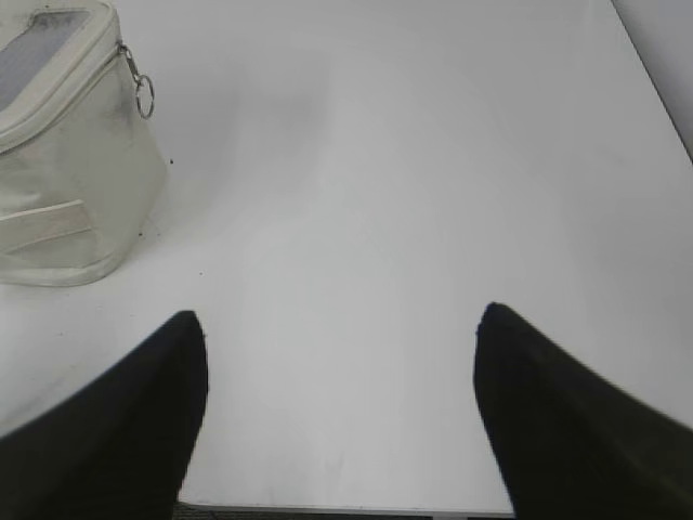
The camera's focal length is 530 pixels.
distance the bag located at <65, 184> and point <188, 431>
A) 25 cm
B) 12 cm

A) 25 cm

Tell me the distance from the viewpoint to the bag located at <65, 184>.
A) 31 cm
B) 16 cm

A) 31 cm

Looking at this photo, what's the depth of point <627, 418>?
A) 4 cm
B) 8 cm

B) 8 cm

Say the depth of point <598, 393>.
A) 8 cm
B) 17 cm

A) 8 cm

